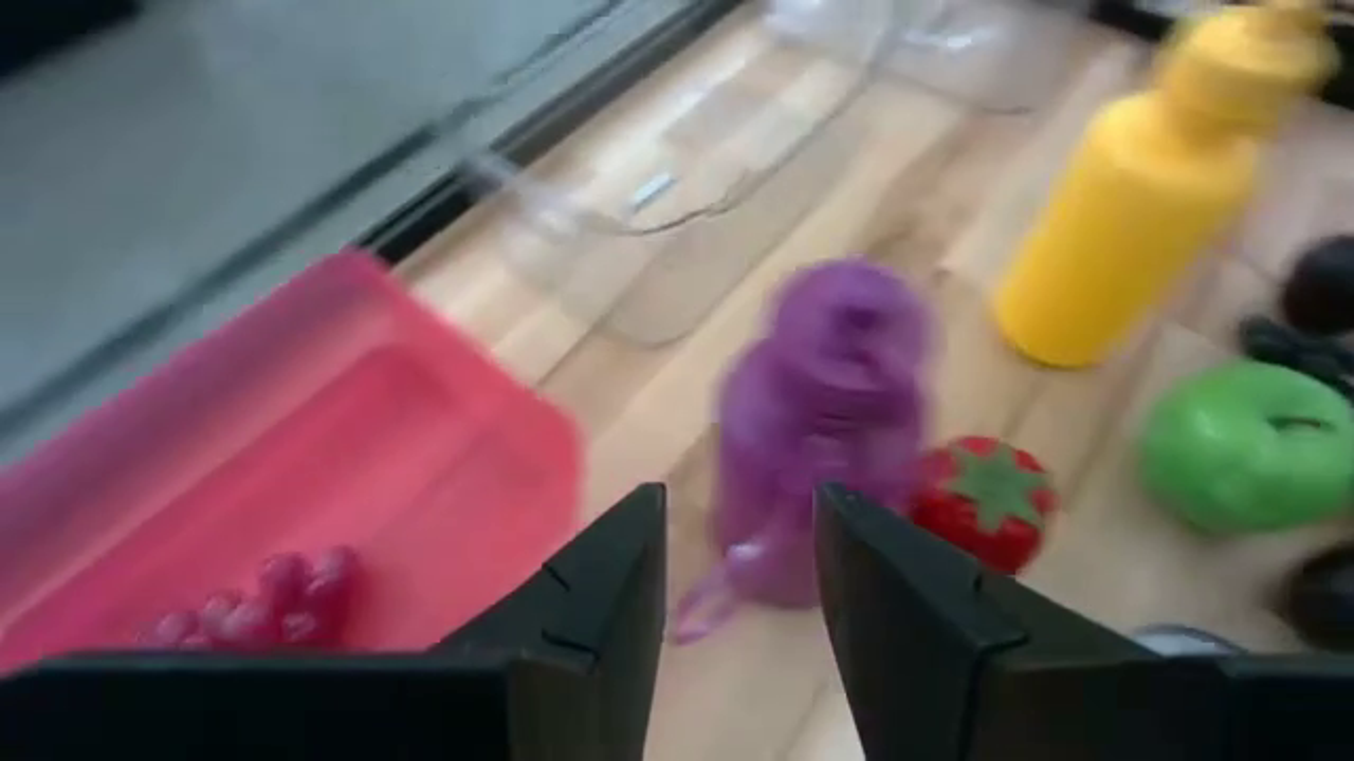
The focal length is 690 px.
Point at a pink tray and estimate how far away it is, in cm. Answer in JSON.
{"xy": [331, 425], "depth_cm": 37.9}
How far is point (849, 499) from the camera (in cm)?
9.7
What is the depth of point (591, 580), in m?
0.072
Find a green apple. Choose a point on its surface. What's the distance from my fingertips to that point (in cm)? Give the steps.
Where the fingertips would meet: pixel (746, 506), depth ≈ 11.0 cm
Green apple: pixel (1249, 434), depth ≈ 29.3 cm
Ahead = object depth - fingertip depth = 29.3 - 11.0 = 18.3 cm
Right of the fingertips ≈ 23.5 cm
Down from the fingertips ≈ 0.2 cm
Total distance = √(ahead² + right² + down²) = √(18.3² + 23.5² + 0.2²) = 29.8 cm
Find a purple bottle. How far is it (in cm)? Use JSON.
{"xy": [819, 402], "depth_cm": 18.4}
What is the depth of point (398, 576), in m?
0.335
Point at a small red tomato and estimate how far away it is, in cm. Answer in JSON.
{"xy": [984, 499], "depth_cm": 28.5}
